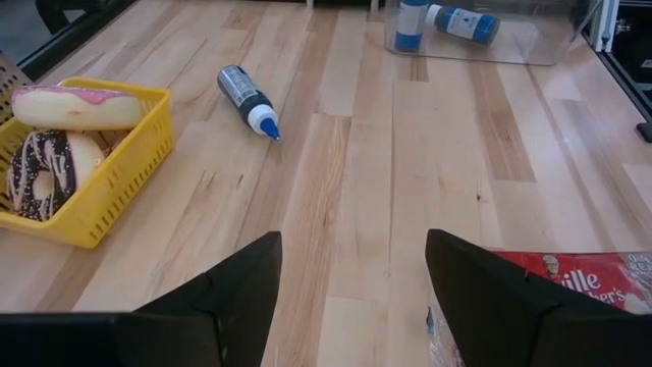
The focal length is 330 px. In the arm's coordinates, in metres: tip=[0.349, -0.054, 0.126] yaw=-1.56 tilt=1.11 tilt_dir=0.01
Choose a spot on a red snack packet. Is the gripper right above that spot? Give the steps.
Red snack packet: pixel (581, 280)
Spot straight below the gripper: (346, 364)
Gap right in the picture ≈ 0.164 m
Gap up in the picture ≈ 0.047 m
Picture right, in the arm's axes = (cos(yaw), sin(yaw)) = (cos(-1.56), sin(-1.56)) = (0.011, -1.000)
Picture up, in the arm's axes = (-sin(yaw), cos(yaw)) = (1.000, 0.011)
Move = gap right × picture right + gap up × picture up = 0.164 × (0.011, -1.000) + 0.047 × (1.000, 0.011) = (0.049, -0.163) m
Target = tip + move = (0.349, -0.054) + (0.049, -0.163) = (0.398, -0.217) m
Distance to move = √(0.049² + (-0.163)²) = 0.170 m
Lined up (within 0.02 m)? 0.170 ≥ 0.02, so no
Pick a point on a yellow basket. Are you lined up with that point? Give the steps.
Yellow basket: pixel (112, 174)
Spot straight below the gripper: (346, 364)
Gap right in the picture ≈ -0.180 m
Gap up in the picture ≈ 0.121 m
Picture right, in the arm's axes = (cos(yaw), sin(yaw)) = (cos(-1.56), sin(-1.56)) = (0.011, -1.000)
Picture up, in the arm's axes = (-sin(yaw), cos(yaw)) = (1.000, 0.011)
Move = gap right × picture right + gap up × picture up = -0.180 × (0.011, -1.000) + 0.121 × (1.000, 0.011) = (0.119, 0.181) m
Target = tip + move = (0.349, -0.054) + (0.119, 0.181) = (0.468, 0.127) m
Distance to move = √(0.119² + 0.181²) = 0.217 m
Lined up (within 0.02 m)? 0.217 ≥ 0.02, so no
